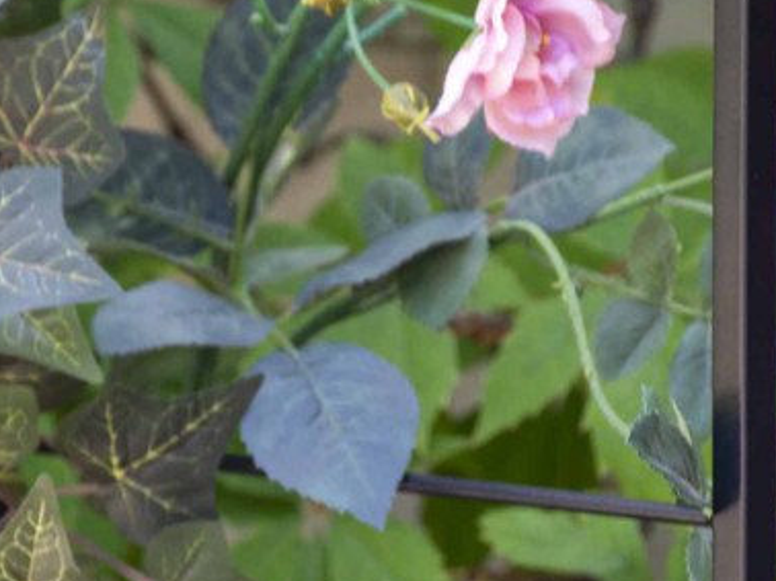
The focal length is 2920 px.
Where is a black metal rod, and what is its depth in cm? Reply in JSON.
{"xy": [516, 497], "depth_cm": 89.7}
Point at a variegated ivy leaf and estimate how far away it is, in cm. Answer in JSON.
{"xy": [9, 261], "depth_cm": 90.4}
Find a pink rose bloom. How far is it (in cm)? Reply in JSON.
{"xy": [530, 56], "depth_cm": 89.3}
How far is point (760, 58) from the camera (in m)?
0.837
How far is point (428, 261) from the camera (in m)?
0.987
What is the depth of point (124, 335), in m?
0.957
